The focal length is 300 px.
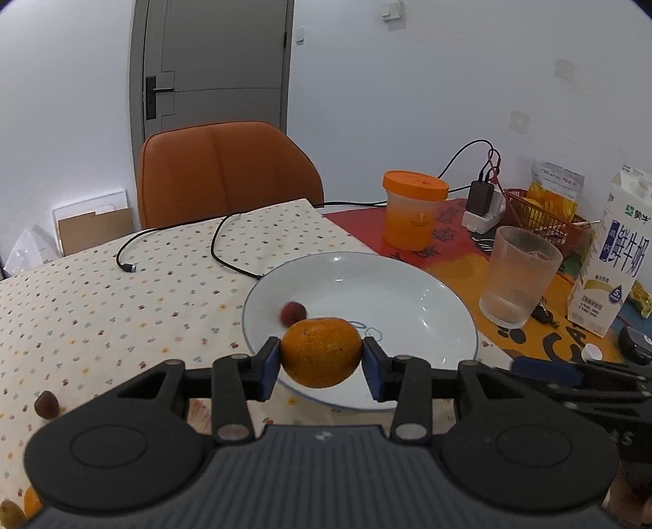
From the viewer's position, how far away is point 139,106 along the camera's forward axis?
1.12m

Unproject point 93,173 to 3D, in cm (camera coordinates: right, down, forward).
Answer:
(-117.6, -50.2, 115.6)

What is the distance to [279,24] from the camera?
1251 mm

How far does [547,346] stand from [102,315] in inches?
19.82

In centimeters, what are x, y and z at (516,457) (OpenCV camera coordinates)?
(4.0, 3.8, 4.4)

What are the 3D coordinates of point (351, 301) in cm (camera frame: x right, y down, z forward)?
(2.9, 3.1, 31.4)

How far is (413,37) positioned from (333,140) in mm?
620

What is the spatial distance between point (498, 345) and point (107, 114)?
5.597 ft

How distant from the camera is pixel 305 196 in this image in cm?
73.8

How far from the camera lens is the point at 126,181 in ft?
4.22

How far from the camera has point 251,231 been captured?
17.82 inches

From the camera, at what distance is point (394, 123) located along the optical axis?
955mm

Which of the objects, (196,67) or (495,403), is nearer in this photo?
(495,403)

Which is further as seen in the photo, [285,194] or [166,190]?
[285,194]

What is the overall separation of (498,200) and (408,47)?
64.7 centimetres

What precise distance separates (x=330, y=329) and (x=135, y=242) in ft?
1.33

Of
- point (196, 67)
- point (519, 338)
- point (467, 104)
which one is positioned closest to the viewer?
point (519, 338)

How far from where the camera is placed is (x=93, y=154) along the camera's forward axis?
1115 millimetres

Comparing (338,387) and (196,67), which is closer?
(338,387)

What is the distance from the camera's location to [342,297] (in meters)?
0.32

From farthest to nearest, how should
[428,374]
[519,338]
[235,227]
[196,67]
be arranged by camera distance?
[196,67]
[235,227]
[519,338]
[428,374]

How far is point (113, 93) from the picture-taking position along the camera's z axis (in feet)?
3.35

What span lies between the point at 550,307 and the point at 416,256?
0.724 ft
